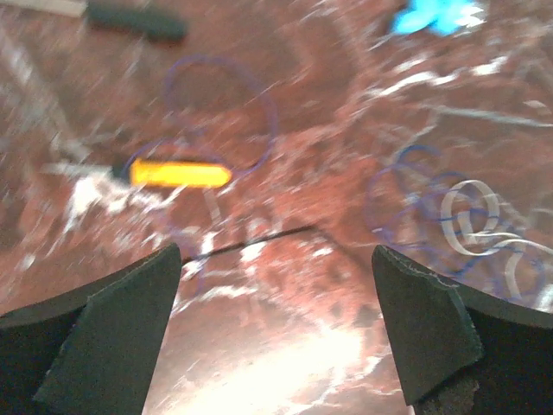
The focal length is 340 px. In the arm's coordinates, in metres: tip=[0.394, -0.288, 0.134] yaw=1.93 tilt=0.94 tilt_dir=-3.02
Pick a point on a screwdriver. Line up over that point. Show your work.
Screwdriver: pixel (143, 172)
Going straight down, the gripper lands at: (219, 234)
Gap right in the picture ≈ -0.060 m
Gap up in the picture ≈ 0.048 m
Picture right, in the arm's axes = (cos(yaw), sin(yaw)) = (cos(1.93), sin(1.93)) = (-0.352, 0.936)
Picture up, in the arm's axes = (-sin(yaw), cos(yaw)) = (-0.936, -0.352)
Move = gap right * picture right + gap up * picture up = -0.060 * (-0.352, 0.936) + 0.048 * (-0.936, -0.352) = (-0.024, -0.073) m
Goal = tip + move = (0.394, -0.288) + (-0.024, -0.073) = (0.370, -0.361) m
Length of the move = sqrt((-0.024)^2 + (-0.073)^2) = 0.077 m
Lined up before the move (within 0.02 m)? 0.077 >= 0.02, so no
